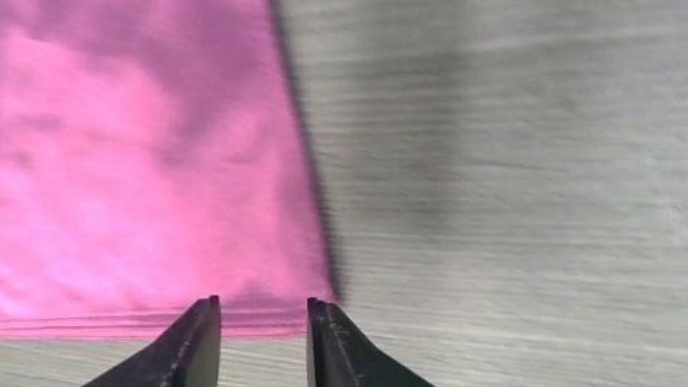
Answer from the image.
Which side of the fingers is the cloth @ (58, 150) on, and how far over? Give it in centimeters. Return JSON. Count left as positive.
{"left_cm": 7.9}
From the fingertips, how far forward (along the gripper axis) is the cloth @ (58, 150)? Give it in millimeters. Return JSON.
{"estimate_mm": 81}
